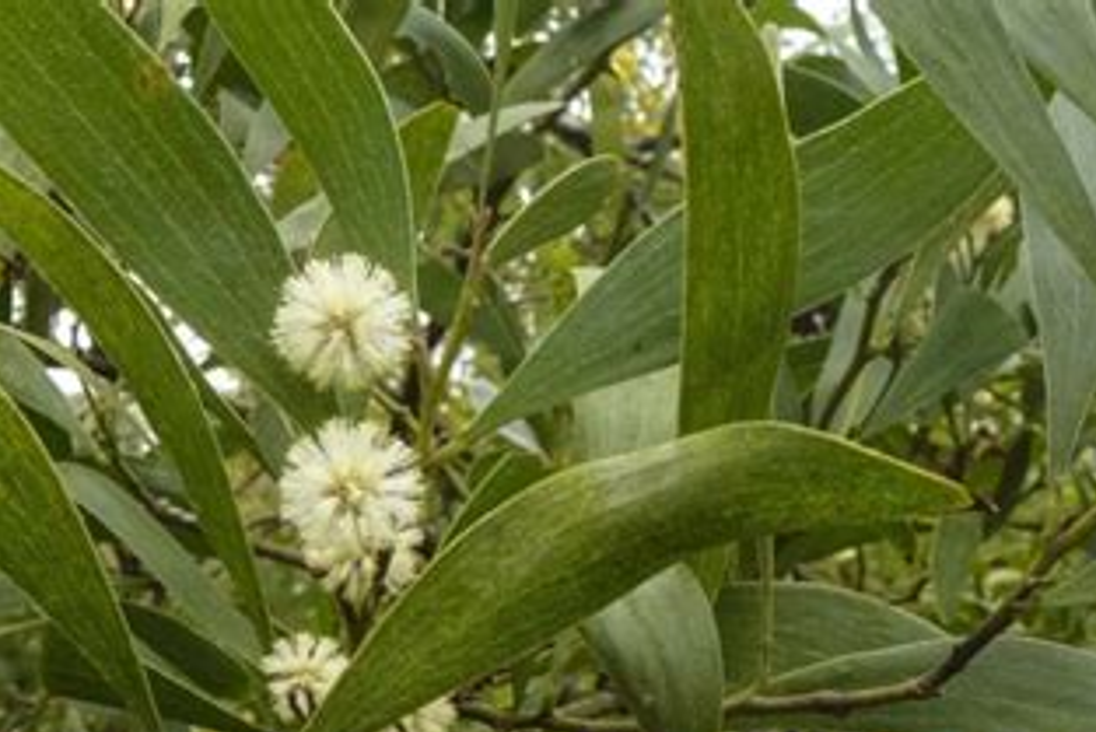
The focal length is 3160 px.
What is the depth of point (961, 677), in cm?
25.3
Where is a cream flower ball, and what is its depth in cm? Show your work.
Position in the image: (355, 506)
Edge pixels: (330, 422), (372, 586)
Size in pixels = sqrt((372 - 330)**2 + (586 - 422)**2) = 169 px
Real size ~ 1.2 cm
Depth = focal length * real size / size in pixels = 3160 * 1.2 / 169 = 22.4 cm
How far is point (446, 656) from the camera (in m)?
0.21
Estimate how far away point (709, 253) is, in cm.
21.3
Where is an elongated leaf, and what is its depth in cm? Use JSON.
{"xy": [597, 558], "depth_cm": 20.4}
